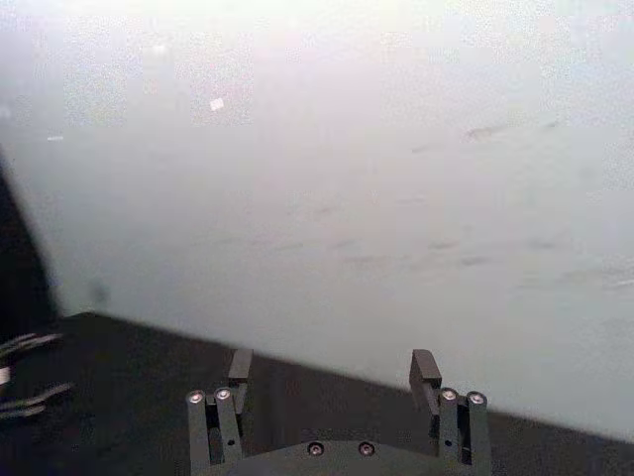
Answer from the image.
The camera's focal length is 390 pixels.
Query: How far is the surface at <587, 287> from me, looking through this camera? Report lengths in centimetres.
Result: 32.9 cm
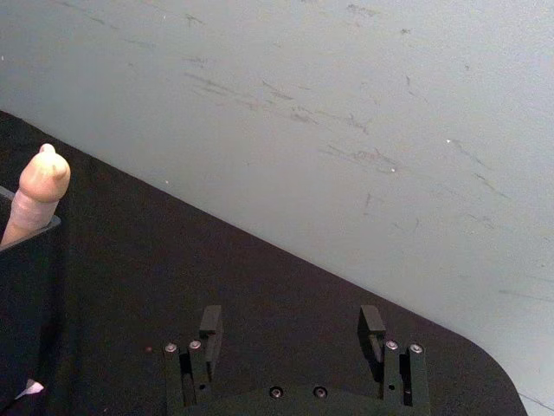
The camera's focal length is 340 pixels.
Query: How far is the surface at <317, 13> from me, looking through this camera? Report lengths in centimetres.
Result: 34.9 cm
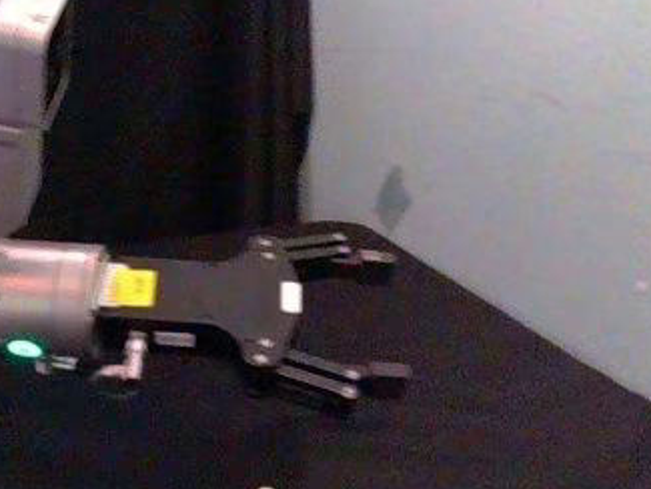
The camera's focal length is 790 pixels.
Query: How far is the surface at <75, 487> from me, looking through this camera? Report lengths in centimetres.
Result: 44.2 cm
